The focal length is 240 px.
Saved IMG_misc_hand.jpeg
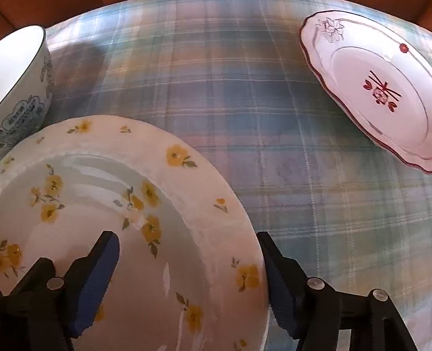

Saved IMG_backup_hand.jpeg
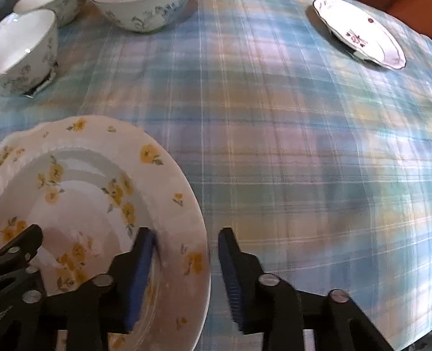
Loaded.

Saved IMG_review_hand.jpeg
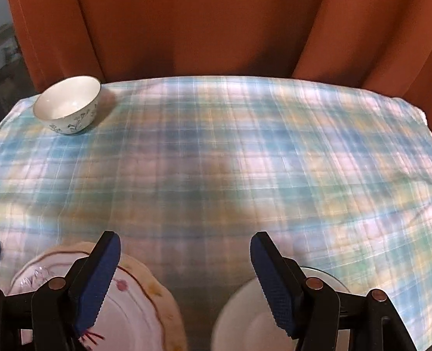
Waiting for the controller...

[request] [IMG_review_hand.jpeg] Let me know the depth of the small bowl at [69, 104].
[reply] 36.4 cm
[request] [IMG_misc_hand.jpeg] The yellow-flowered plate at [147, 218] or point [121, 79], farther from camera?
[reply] Point [121, 79]
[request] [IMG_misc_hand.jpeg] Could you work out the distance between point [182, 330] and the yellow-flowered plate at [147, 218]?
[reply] 5.9 cm
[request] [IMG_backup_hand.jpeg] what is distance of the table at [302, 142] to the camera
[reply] 21.7 cm
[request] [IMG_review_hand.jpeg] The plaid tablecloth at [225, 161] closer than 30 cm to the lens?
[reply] No
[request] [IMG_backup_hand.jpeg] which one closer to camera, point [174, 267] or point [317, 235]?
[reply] Point [174, 267]
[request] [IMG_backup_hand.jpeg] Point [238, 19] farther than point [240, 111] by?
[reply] 5.7 cm
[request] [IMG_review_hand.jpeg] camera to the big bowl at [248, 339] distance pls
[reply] 16.4 cm
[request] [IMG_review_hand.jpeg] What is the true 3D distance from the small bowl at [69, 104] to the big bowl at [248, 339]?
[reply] 44.7 cm
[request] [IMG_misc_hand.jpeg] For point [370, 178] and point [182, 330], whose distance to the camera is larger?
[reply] Point [370, 178]
